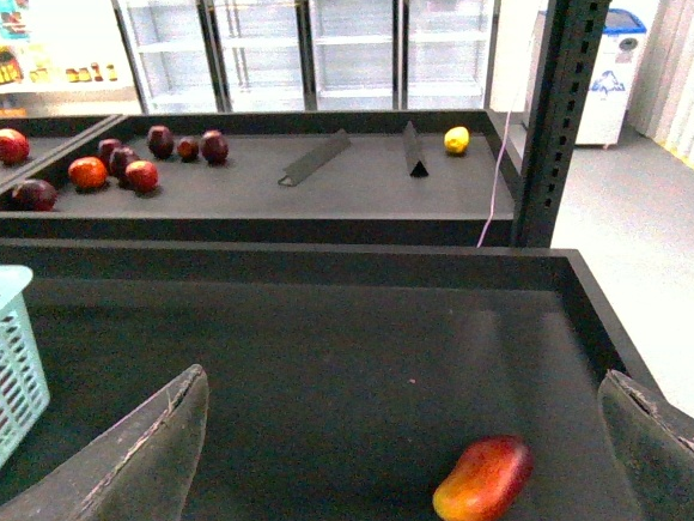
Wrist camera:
Operator: How far is the mango near (484, 480) from the end effector fingertips?
Robot: 41.4 cm
